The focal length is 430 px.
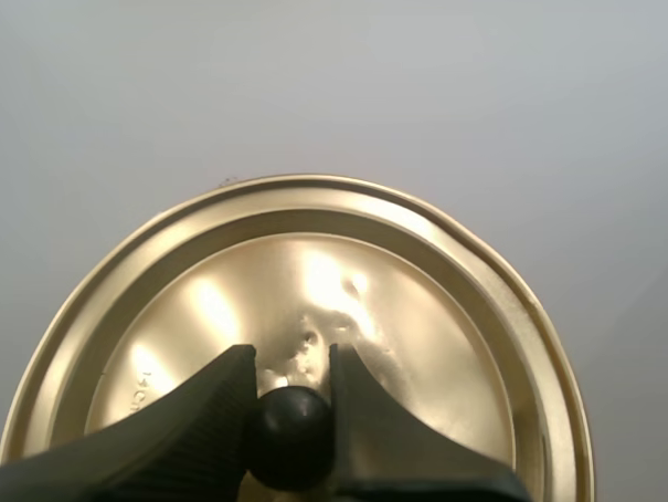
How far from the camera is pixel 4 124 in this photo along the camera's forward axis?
0.308 metres

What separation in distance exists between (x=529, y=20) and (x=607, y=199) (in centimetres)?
20.1

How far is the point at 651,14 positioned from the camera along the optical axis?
1.413 ft

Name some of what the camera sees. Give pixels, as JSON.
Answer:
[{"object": "lid", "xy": [420, 324]}]

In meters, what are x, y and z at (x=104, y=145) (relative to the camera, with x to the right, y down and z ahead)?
(-0.174, -0.080, 0.326)

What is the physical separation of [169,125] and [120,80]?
0.046 metres

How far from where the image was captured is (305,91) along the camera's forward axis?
357 millimetres

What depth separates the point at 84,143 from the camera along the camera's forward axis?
323 millimetres

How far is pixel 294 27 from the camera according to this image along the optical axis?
1.135 feet

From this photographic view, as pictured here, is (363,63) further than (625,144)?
No

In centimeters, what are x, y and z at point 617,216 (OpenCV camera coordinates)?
(30.6, -3.8, 45.5)

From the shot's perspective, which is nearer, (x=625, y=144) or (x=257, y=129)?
(x=257, y=129)

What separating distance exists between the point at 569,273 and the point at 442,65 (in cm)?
25.2

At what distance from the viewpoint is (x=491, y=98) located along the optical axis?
1.310 feet

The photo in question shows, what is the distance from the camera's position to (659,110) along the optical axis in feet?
1.481

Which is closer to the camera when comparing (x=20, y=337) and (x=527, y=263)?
(x=20, y=337)

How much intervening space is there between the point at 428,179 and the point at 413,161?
0.89 inches

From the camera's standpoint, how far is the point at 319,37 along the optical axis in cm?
35.2
